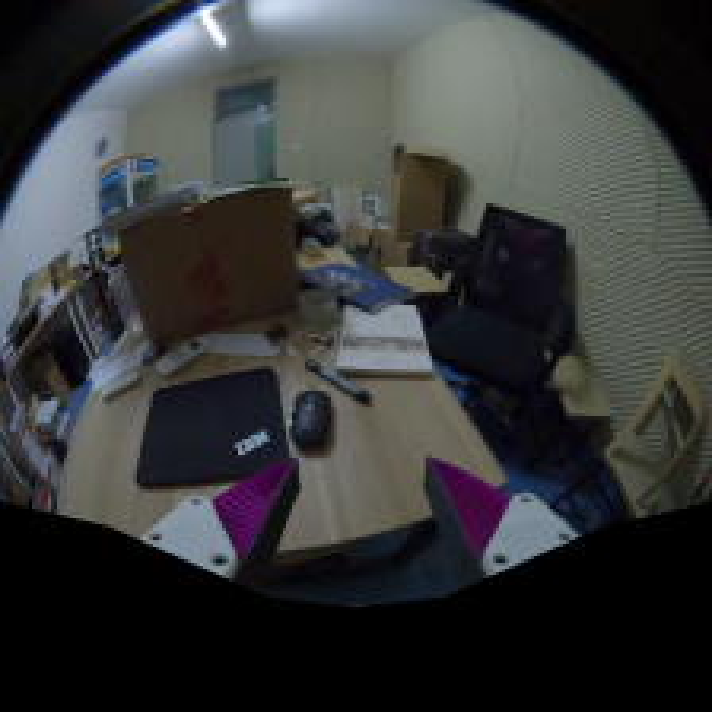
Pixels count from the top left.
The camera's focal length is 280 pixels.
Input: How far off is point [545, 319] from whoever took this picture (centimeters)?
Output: 108.8cm
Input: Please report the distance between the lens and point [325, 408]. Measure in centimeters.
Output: 39.1cm
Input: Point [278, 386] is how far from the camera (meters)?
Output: 0.455m
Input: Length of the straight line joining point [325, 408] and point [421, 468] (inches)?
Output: 6.2in
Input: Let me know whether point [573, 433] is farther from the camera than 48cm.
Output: yep
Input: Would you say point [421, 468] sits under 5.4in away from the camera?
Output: nope
